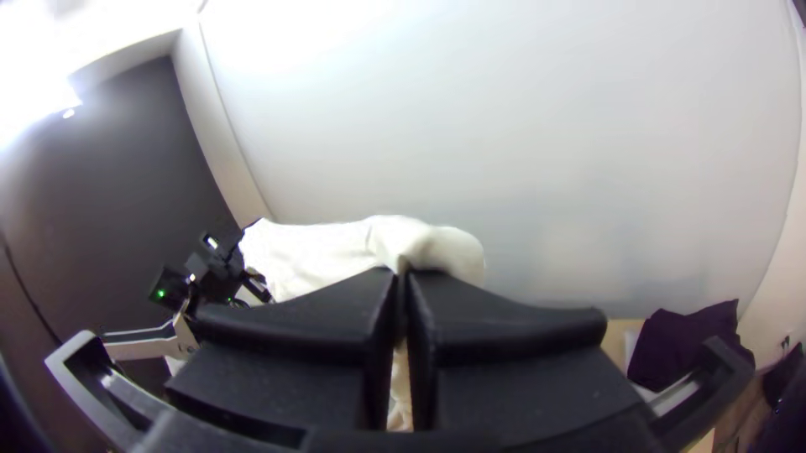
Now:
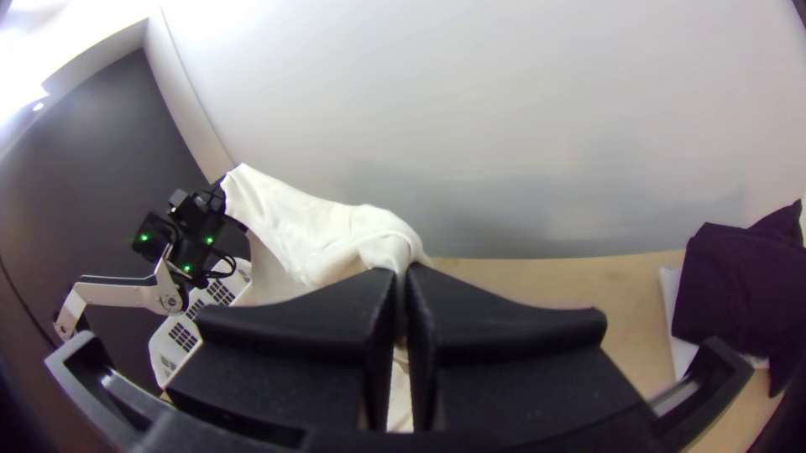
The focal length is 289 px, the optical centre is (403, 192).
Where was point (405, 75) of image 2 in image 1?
[455, 167]
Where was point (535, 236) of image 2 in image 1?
[536, 296]
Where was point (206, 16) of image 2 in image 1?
[254, 52]
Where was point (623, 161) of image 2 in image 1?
[611, 251]
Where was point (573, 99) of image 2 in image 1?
[583, 207]
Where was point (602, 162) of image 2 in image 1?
[595, 251]
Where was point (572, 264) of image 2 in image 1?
hidden
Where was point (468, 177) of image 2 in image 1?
[491, 250]
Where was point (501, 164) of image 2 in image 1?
[519, 244]
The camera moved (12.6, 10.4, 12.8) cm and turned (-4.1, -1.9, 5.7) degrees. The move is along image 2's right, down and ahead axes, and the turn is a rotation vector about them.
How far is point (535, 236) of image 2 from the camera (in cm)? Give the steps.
Same point in image 1: (536, 296)
Lens distortion: too large to triangulate
Depth by eye ≈ 57.2 cm
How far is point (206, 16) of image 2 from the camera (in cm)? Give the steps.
Same point in image 1: (254, 52)
Lens distortion: too large to triangulate
Depth by eye ≈ 63.5 cm
